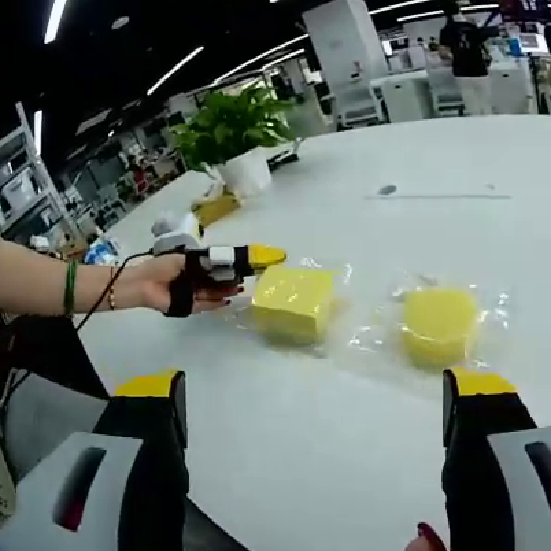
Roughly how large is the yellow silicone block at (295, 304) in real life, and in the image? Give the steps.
True size: about 9.0 cm
Edge pixels: (252, 301), (330, 308)
Size in the image = sqrt((330 - 252)^2 + (308 - 301)^2) = 78 px
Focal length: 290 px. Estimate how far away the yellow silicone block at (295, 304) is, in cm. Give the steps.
Distance = focal length * true size / size in the image = 290 * 9.0 / 78 = 33.5 cm
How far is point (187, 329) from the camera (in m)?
0.43
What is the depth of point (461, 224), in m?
0.40
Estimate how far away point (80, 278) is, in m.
0.28
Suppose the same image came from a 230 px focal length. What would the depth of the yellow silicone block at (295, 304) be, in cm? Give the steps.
Distance = focal length * true size / size in the image = 230 * 9.0 / 78 = 26.5 cm
